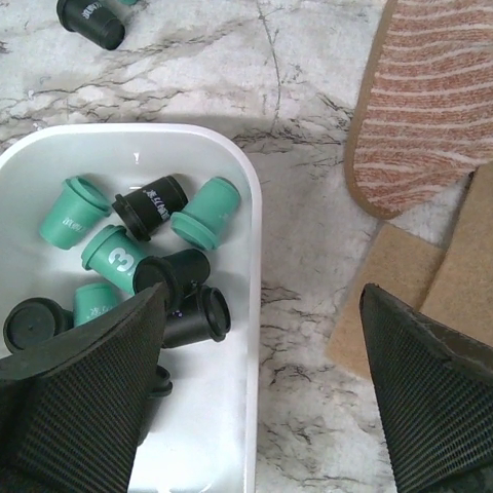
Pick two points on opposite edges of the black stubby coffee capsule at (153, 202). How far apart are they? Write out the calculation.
Physical span ≈ 4.3 cm
Edge pixels: (125, 223), (179, 184)
Span in pixels = √((179 − 125)² + (223 − 184)²) = 67 px
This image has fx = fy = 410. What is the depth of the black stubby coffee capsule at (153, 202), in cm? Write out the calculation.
Distance from the camera = focal length × physical span ÷ span in pixels = 410 × 4.3 ÷ 67 = 26.3 cm
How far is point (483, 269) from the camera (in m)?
0.26
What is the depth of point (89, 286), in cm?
25.5
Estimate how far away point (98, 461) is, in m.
0.09
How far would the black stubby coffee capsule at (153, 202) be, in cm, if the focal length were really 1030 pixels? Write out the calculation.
Distance from the camera = focal length × physical span ÷ span in pixels = 1030 × 4.3 ÷ 67 = 66.1 cm
